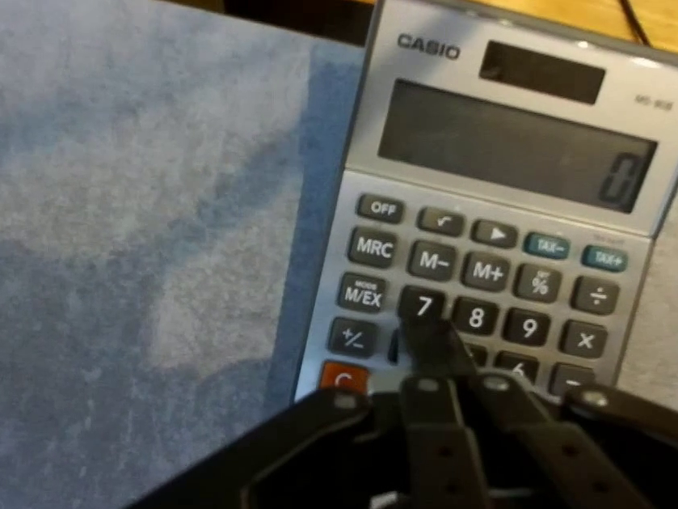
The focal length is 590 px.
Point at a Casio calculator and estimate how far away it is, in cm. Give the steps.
Location: (509, 197)
Endpoints: (339, 192), (649, 258)
Apparent size = √((649 − 339)² + (258 − 192)²) = 317 px
Actual size ≈ 10.1 cm
Depth = focal length × actual size / apparent size = 590 × 10.1 / 317 = 18.8 cm
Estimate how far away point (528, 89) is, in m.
0.174
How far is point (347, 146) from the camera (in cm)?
17.7
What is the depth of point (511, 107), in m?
0.177
